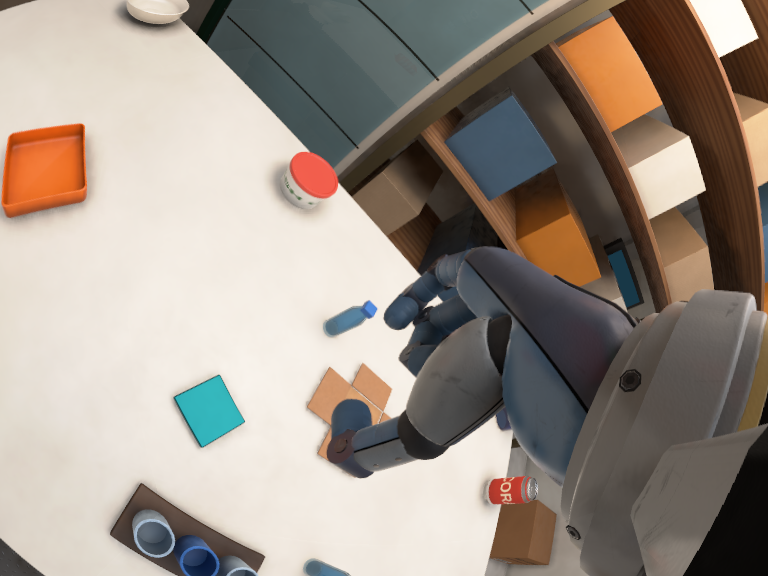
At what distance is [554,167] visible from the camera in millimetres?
1664

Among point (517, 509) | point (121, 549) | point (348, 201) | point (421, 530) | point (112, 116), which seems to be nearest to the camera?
point (121, 549)

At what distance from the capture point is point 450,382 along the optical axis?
7.9cm

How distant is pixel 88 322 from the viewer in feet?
0.89

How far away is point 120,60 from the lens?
37.5cm

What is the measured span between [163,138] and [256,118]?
0.742ft

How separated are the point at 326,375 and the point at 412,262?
3.598 feet

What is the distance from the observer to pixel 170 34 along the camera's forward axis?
479 mm

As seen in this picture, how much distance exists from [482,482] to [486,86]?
1.83 meters

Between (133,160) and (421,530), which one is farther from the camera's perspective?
(421,530)

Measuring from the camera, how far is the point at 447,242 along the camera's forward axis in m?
1.53

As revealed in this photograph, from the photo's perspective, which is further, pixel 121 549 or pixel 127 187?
pixel 127 187

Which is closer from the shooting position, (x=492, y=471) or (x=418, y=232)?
(x=492, y=471)

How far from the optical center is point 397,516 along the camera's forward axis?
0.47m

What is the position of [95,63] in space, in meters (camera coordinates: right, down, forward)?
(-0.539, -0.420, 0.332)

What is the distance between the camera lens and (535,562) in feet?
5.21

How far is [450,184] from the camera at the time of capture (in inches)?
77.93

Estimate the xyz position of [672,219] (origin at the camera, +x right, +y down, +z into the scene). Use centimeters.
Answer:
(133.0, -31.6, 106.8)

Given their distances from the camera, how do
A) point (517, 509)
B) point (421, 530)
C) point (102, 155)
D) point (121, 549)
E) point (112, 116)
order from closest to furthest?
point (121, 549), point (102, 155), point (112, 116), point (421, 530), point (517, 509)

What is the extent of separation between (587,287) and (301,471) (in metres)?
1.44

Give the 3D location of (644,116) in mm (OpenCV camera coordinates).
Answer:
(1135, -747, 963)

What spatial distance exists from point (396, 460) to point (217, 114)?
66.6 centimetres

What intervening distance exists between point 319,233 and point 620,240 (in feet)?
5.44
